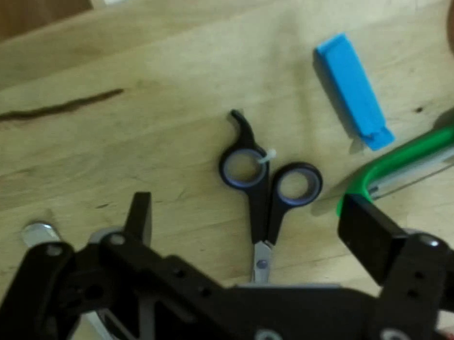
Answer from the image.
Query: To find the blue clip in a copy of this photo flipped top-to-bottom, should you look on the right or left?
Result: Right
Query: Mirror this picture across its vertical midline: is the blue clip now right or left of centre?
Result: Left
